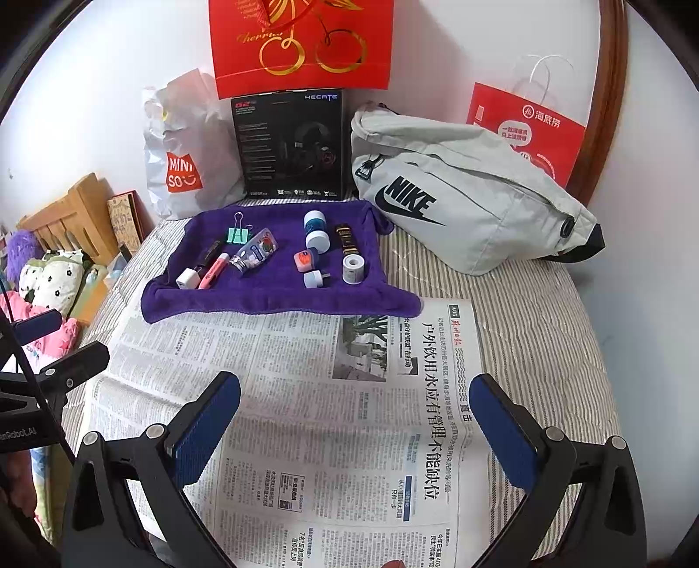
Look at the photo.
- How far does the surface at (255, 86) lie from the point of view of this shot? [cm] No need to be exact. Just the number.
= 34
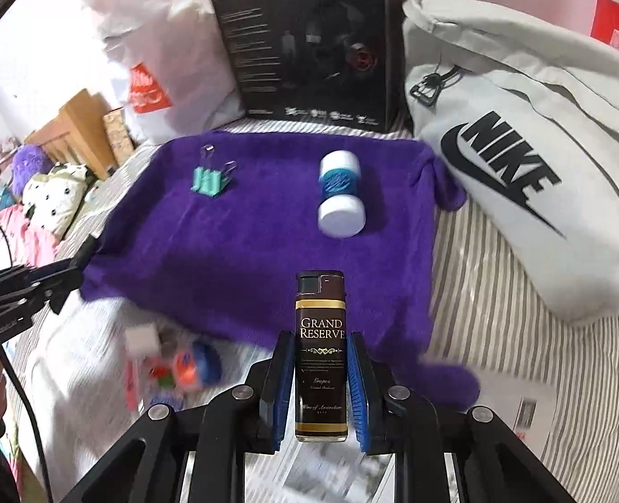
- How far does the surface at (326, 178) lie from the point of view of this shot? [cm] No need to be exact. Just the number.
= 23
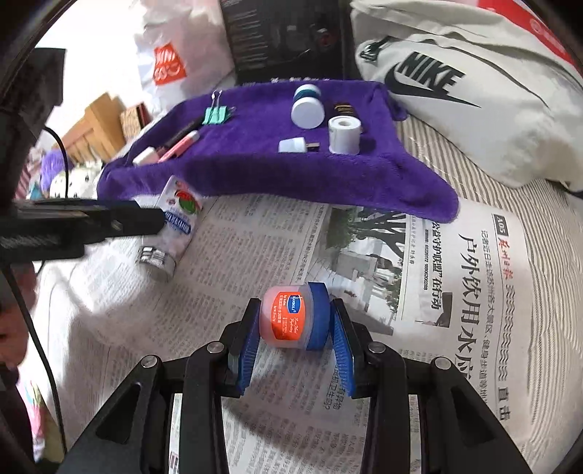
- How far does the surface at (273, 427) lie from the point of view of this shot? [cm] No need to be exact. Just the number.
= 9
